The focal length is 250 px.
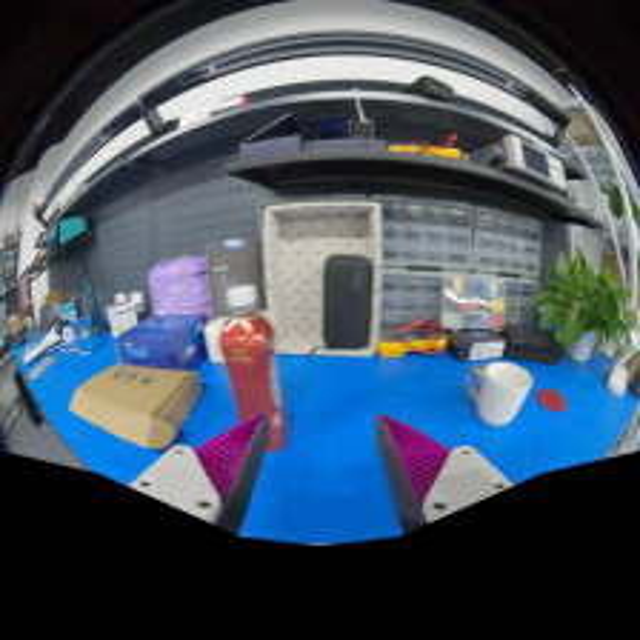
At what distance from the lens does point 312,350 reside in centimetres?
59.0

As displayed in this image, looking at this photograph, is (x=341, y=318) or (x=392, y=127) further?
(x=392, y=127)

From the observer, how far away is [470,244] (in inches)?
21.87

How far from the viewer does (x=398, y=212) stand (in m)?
0.56

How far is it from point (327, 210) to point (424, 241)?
10.17 inches

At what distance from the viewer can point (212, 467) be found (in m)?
0.09

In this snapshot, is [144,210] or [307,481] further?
[144,210]

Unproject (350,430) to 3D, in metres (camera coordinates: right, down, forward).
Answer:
(0.043, 0.168, 0.349)

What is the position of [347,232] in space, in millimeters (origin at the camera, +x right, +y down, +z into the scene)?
(61, -205, 571)

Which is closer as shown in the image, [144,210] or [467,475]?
[467,475]

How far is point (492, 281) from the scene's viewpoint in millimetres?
545

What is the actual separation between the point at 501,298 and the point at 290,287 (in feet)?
1.88

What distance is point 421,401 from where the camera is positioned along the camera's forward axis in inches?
15.81

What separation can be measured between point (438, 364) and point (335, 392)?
0.25 meters

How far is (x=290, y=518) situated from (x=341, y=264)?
468 millimetres

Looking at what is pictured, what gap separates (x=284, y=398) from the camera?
432mm

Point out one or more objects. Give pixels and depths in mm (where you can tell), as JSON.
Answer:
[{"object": "green plant", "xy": [592, 304]}, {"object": "brown cardboard box", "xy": [135, 404], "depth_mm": 278}, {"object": "white cup", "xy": [501, 392], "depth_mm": 277}, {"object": "purple bag", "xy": [181, 287], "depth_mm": 602}, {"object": "white cap", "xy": [241, 295], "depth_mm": 258}, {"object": "blue box", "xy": [161, 341], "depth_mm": 449}]

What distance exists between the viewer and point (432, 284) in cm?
60.9
